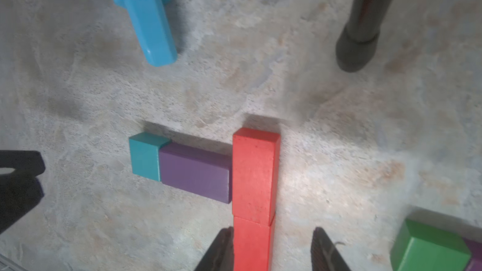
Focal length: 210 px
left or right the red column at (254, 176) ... left
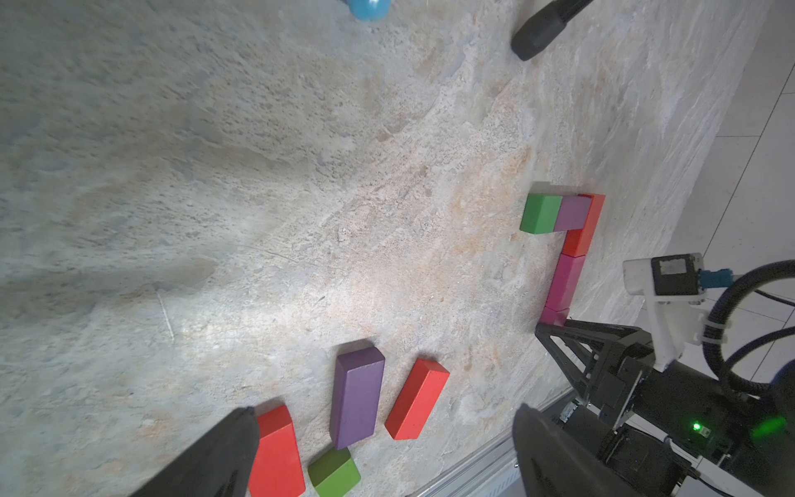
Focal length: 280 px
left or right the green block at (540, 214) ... right
